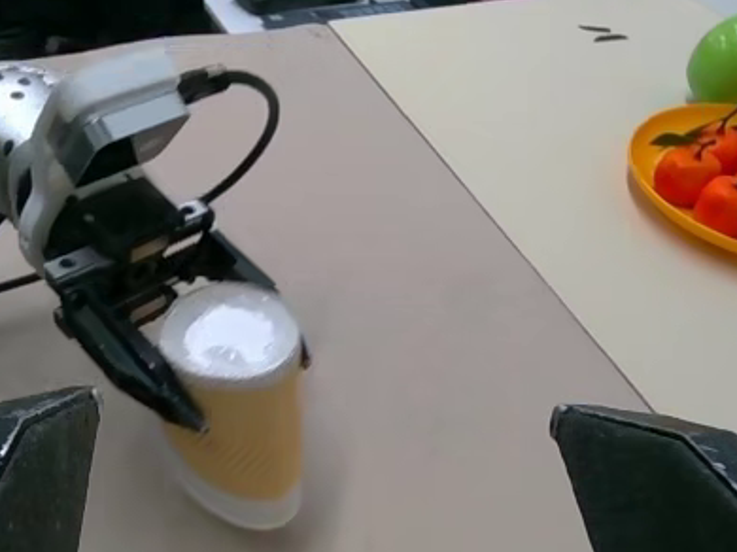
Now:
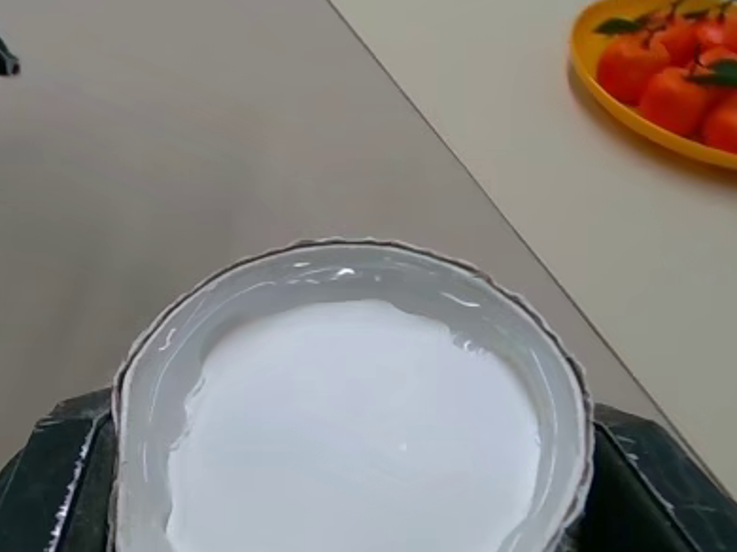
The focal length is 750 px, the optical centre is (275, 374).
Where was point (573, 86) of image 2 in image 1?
[632, 191]
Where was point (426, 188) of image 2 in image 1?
[498, 286]
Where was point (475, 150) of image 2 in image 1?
[542, 252]
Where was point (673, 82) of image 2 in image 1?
[724, 189]
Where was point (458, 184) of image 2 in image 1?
[526, 283]
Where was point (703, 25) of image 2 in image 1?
out of view
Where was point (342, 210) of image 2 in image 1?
[424, 307]
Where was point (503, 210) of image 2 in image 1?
[568, 306]
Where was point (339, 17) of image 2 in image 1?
[418, 135]
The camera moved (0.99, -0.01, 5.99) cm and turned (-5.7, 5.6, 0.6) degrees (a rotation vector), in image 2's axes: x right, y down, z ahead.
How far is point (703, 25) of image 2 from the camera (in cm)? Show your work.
In image 1: out of view, so can't triangulate
Depth ≈ 48.0 cm
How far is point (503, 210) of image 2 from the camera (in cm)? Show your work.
In image 1: (568, 306)
Lens distortion: small
With the camera's turn undone = (568, 306) rotated by (5.7, -5.6, -0.6) degrees = (489, 231)
Shift in y = 231 − 210 = 21 px
Pixels from centre = 231 − 374 = -143 px
Depth = (focal length × move down − pixels from centre × move ahead) / shift = (750 × (-0.01) − (-143) × 5.99) / 21 = (-7.5 − (-856.57)) / 21 = 849.07 / 21 = 40.4 cm
